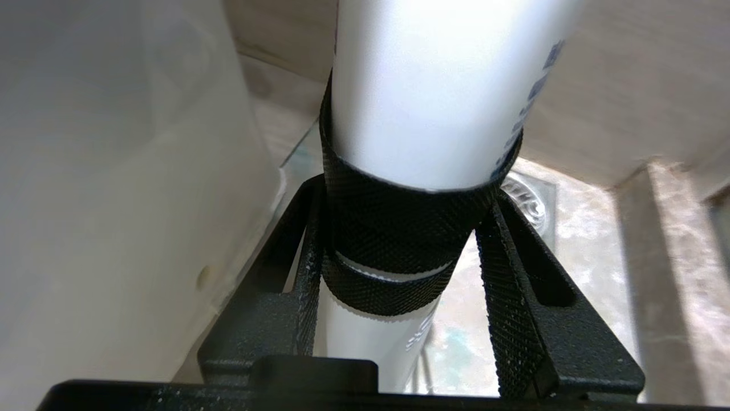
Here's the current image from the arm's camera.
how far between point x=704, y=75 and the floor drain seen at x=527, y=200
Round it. 17 centimeters
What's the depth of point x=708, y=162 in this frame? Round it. 33 centimeters
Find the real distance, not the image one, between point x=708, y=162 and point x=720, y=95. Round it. 7 centimeters
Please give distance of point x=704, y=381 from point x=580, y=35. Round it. 27 centimeters
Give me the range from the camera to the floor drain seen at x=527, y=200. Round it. 37 centimeters
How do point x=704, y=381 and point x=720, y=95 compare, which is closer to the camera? Point x=704, y=381
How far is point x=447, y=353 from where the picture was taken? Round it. 27 centimeters
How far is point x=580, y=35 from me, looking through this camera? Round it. 31 centimeters
